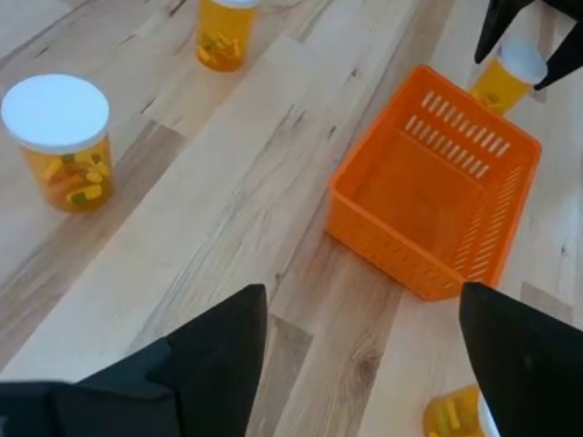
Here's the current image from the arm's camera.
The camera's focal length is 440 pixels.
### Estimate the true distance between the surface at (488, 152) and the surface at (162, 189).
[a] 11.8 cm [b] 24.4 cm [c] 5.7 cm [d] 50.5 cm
b

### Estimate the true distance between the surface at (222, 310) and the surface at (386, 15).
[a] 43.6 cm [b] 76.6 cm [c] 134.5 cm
a

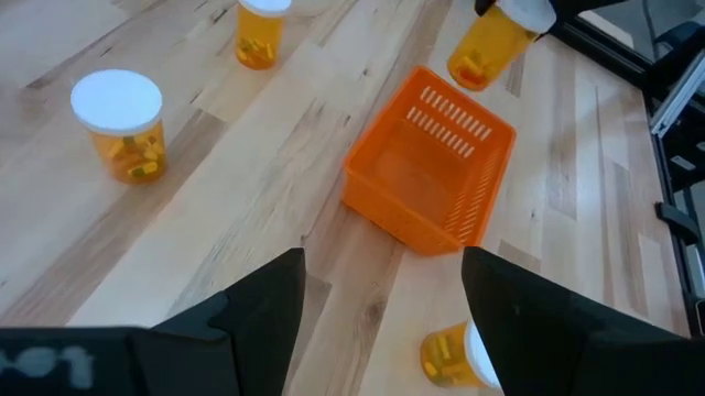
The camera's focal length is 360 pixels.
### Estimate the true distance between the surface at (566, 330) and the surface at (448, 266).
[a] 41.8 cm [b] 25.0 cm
b

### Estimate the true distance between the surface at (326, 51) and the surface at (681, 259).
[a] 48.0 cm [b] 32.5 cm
a

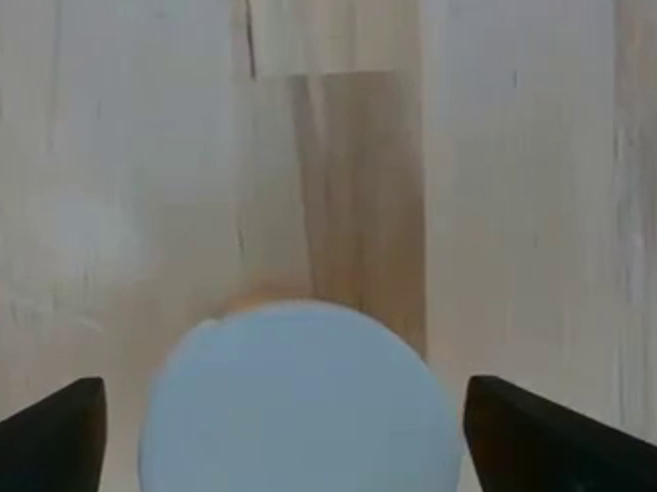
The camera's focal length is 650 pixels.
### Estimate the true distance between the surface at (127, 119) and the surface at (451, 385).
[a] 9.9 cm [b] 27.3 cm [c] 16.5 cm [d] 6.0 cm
a

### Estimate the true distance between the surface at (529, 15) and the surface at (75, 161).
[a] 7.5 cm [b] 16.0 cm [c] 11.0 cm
c

